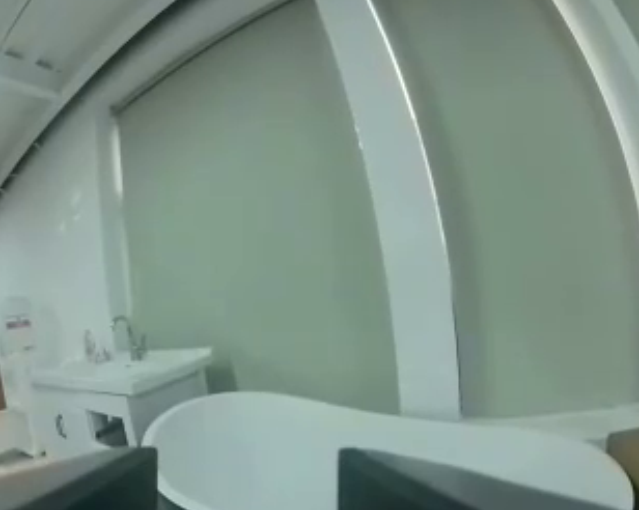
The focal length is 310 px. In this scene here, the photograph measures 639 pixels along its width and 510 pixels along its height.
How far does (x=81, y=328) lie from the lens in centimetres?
169.8

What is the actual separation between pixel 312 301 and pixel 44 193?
245.6cm

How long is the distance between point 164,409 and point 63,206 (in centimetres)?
186.0

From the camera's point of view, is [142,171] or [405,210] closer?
[405,210]

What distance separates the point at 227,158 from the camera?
155.6 cm

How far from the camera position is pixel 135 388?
891 millimetres

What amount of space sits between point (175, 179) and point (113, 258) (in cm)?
66.4

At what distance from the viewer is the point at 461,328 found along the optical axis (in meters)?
1.179

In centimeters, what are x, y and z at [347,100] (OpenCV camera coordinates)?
(14.1, -67.8, 136.3)

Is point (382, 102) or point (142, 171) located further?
point (142, 171)

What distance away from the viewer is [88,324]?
167.0cm

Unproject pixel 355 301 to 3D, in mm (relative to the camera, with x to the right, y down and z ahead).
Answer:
(152, 190, 1309)

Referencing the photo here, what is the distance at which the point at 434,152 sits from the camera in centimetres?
124.9

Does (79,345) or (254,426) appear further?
(79,345)

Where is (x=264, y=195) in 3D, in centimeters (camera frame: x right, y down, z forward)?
(-25.3, -28.4, 147.4)

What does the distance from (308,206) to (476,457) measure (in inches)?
45.04

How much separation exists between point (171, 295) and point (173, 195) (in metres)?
0.585

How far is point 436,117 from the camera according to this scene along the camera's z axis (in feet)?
4.107

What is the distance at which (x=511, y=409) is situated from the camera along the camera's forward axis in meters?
1.092

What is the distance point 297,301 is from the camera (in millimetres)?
1389

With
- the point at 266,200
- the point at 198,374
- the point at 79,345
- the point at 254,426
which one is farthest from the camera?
the point at 79,345

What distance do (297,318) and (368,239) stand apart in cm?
45.7

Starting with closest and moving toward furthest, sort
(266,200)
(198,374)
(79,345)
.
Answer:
1. (198,374)
2. (266,200)
3. (79,345)
